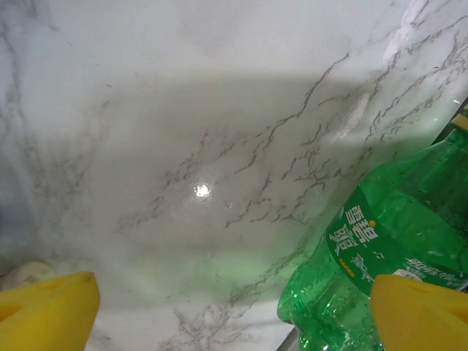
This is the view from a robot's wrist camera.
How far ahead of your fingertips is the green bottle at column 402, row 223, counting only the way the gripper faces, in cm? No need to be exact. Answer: 3 cm
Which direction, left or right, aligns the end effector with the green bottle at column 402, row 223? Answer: Right
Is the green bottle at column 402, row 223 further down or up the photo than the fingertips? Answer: Up
